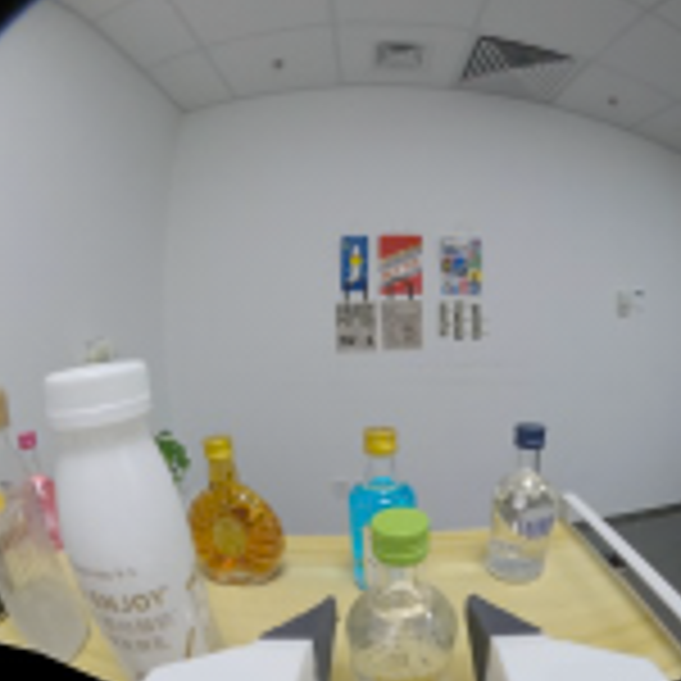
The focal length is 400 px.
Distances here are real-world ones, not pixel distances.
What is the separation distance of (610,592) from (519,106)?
2387 mm

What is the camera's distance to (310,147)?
6.216 feet

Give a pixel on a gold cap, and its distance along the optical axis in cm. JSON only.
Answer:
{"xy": [220, 447], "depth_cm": 21.4}

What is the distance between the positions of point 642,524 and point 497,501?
2.615m

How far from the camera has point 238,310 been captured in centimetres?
194.8

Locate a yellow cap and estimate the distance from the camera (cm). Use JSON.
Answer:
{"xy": [379, 442], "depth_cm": 20.3}

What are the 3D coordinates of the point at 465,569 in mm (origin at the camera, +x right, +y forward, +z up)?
(78, 213, -145)

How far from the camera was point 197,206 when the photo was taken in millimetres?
1945

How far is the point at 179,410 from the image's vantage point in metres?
1.986

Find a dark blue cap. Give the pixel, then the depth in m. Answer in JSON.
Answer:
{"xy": [528, 438], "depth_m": 0.198}

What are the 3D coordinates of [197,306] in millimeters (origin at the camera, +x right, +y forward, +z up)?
(-738, 1961, 196)

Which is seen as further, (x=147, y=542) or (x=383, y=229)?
(x=383, y=229)

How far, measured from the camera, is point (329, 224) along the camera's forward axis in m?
1.905

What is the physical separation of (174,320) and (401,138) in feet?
4.881

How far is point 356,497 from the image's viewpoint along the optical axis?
205 millimetres

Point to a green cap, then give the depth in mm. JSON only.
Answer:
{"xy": [401, 537], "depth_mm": 101}

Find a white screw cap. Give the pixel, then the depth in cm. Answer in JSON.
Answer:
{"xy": [102, 392], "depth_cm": 10.1}

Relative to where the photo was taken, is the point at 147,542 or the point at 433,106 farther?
the point at 433,106

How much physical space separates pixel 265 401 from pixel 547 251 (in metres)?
1.636

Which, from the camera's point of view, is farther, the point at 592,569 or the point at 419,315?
the point at 419,315

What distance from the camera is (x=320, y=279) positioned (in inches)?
75.49

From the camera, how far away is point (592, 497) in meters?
1.865
